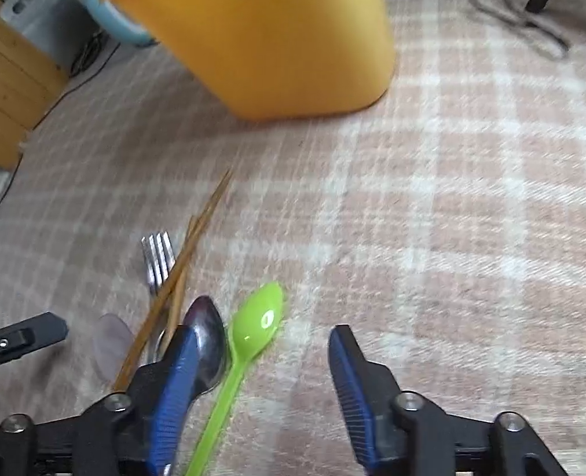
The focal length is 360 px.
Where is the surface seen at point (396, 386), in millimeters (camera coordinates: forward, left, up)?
(85, -28, -39)

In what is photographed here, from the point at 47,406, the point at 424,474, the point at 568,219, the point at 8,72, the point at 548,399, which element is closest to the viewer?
the point at 424,474

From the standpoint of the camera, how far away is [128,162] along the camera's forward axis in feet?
0.953

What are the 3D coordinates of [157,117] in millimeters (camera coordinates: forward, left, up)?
(302, 125, 113)

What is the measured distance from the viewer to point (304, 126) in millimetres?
215

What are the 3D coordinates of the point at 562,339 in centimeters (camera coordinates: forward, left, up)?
(11.0, -11.0, -4.0)

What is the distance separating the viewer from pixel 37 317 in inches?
6.35

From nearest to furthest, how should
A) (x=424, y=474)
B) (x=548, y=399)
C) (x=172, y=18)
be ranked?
(x=424, y=474)
(x=548, y=399)
(x=172, y=18)

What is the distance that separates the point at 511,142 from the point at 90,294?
29.5cm

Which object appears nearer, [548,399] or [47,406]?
[548,399]

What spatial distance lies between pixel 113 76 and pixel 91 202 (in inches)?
9.65

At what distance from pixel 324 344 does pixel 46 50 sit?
0.742m

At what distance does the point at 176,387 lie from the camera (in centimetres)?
8.6

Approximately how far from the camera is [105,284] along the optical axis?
0.767ft

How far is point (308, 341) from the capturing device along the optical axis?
0.515 feet

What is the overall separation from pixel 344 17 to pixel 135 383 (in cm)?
17.0

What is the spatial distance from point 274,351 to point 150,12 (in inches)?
7.11

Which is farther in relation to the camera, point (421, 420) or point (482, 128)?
point (482, 128)

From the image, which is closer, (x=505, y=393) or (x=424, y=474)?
(x=424, y=474)

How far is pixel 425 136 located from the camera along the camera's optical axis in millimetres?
176

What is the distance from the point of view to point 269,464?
0.137 meters

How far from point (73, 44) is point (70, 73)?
0.068 meters

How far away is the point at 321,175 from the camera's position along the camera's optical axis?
194 millimetres
